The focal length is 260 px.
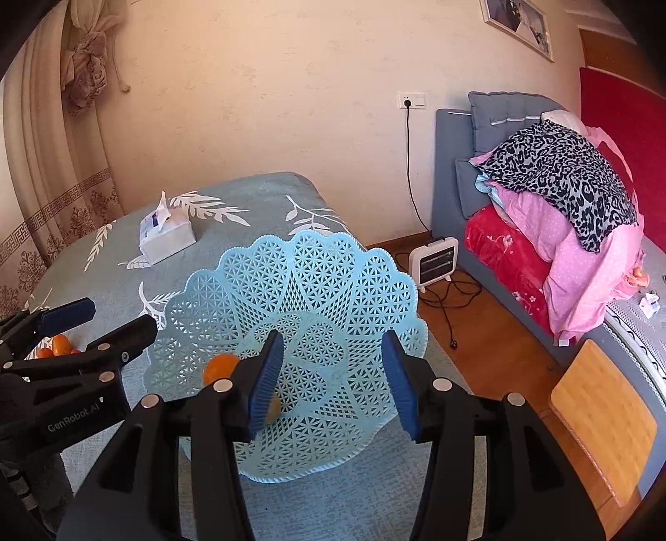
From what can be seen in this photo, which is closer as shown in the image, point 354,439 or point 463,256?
point 354,439

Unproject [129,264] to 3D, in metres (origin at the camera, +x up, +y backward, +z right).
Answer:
(0.015, -0.352, -0.354)

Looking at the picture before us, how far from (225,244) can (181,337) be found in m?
0.20

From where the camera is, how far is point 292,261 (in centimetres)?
25.5

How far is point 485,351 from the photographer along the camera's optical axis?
0.96 m

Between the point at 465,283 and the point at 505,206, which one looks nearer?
the point at 505,206

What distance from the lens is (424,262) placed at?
121.3cm

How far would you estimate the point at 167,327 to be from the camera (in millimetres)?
191

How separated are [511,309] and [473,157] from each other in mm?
862

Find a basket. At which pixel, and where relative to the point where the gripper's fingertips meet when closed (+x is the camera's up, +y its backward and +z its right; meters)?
(291, 282), offset (0.027, -0.125, -0.039)

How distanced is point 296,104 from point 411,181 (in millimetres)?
770

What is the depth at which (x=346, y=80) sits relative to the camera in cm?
95.2

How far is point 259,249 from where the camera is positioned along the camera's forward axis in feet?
0.83

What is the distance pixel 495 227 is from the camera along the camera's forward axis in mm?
1058

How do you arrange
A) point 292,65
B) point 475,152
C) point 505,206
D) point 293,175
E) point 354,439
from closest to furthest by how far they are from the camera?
point 354,439, point 293,175, point 292,65, point 505,206, point 475,152

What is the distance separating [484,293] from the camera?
121.4cm

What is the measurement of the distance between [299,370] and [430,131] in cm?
147.1

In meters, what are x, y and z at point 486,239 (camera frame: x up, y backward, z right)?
(0.170, -1.096, 0.779)
